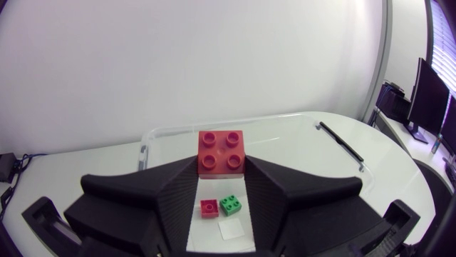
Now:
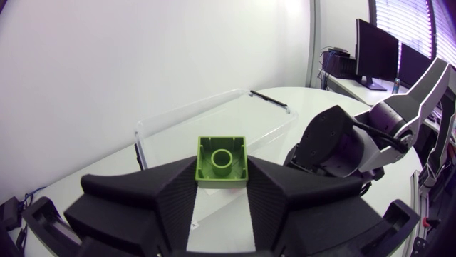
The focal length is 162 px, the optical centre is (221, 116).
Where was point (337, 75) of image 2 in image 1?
[388, 114]
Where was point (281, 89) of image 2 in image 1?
[331, 115]
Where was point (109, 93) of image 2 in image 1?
[135, 74]
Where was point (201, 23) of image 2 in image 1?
[266, 15]
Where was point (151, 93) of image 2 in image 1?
[188, 85]
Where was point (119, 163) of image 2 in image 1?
[128, 157]
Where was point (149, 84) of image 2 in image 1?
[187, 74]
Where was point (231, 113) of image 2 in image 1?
[283, 142]
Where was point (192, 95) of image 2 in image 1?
[237, 99]
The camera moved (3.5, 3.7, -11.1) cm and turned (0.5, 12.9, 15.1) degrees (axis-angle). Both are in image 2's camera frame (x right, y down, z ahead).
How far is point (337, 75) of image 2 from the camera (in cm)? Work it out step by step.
Same point in image 1: (388, 114)
Lens distortion: too large to triangulate
Estimated depth ≈ 107.8 cm
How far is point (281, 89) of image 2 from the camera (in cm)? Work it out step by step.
Same point in image 1: (331, 115)
Lens distortion: too large to triangulate
Estimated depth ≈ 87.5 cm
